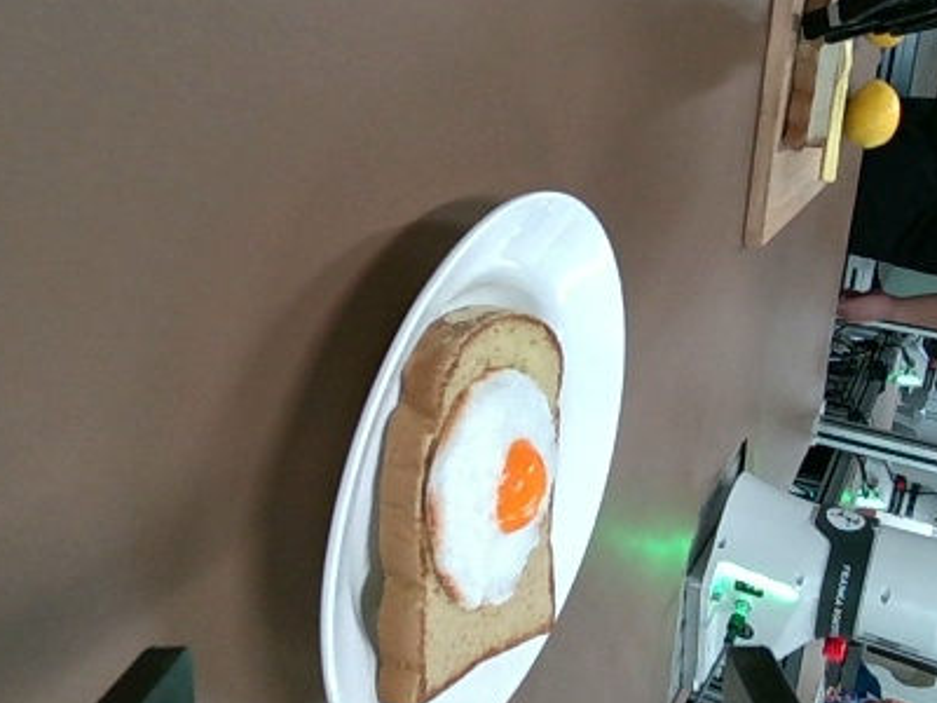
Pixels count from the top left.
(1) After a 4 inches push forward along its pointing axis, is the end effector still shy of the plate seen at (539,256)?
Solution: yes
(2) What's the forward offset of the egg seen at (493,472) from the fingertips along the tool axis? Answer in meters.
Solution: 0.162 meters
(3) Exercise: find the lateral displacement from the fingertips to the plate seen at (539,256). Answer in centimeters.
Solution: 1.8 centimeters right
